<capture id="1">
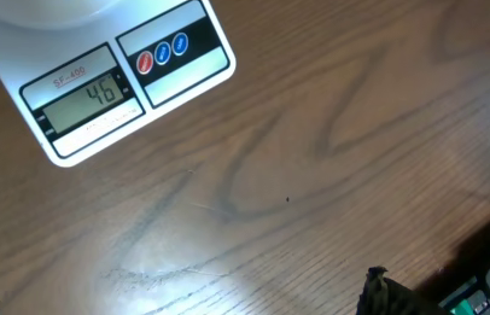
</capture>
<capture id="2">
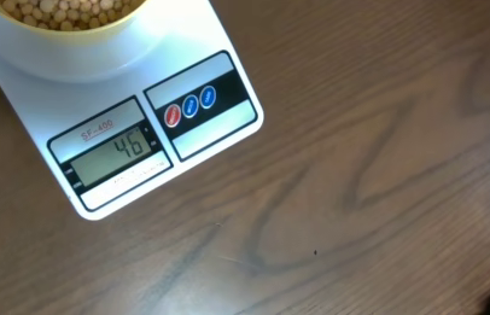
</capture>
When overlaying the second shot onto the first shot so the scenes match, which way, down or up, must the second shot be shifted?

up

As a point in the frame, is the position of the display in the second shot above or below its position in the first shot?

below

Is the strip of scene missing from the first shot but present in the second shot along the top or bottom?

top

